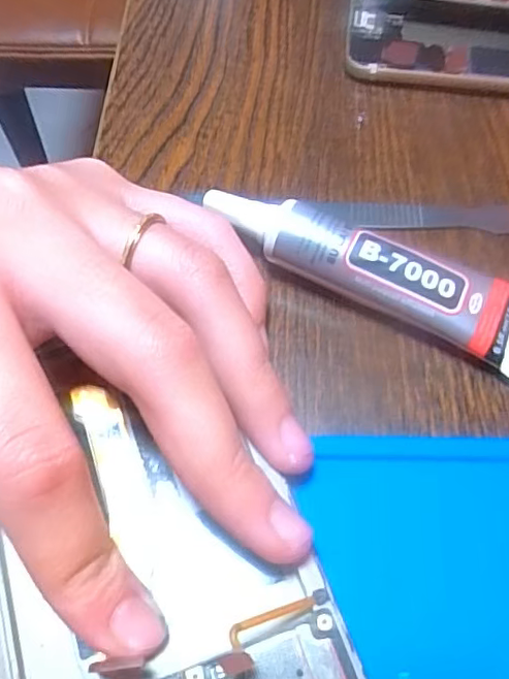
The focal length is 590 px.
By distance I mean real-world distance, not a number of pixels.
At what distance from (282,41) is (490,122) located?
0.088m

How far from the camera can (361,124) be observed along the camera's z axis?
0.215 m

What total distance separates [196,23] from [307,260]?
0.449 feet

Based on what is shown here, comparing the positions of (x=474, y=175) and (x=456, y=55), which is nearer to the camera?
(x=474, y=175)

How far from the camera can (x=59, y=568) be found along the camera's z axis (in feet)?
0.369

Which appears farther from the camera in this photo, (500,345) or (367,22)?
(367,22)

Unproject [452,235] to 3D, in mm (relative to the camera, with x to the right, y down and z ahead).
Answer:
(63, -33, 188)

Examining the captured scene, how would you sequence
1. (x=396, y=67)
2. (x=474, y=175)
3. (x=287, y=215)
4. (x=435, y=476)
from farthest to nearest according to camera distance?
(x=396, y=67) → (x=474, y=175) → (x=287, y=215) → (x=435, y=476)

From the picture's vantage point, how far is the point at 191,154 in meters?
0.208

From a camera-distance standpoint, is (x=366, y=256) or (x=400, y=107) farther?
(x=400, y=107)

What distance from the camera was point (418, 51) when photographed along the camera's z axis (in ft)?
0.756

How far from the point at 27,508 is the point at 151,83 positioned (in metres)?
0.174

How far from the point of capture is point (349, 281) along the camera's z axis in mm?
166

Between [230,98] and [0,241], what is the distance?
0.419 ft

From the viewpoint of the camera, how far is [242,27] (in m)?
0.245

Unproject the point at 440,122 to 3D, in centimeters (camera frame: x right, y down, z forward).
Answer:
(6.8, -7.9, 21.7)

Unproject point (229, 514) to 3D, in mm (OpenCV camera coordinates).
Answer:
(-5, 36, 120)

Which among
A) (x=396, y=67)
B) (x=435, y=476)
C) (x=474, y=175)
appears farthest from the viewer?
(x=396, y=67)

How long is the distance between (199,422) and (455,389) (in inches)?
3.03

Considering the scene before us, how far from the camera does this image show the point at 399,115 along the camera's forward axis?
218mm

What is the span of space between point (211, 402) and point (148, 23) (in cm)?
18.9

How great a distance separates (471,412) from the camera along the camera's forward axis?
0.514 ft

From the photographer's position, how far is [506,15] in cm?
24.2
